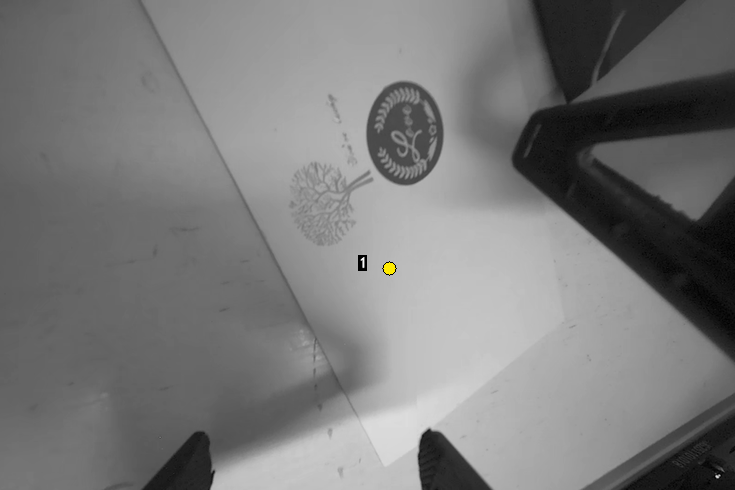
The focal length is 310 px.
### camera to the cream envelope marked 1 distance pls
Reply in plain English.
Roughly 11.1 cm.

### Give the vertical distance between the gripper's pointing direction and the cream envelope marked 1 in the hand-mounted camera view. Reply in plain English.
3.9 cm up relative to the gripper axis.

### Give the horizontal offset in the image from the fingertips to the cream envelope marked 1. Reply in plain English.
2.3 cm right, roughly.

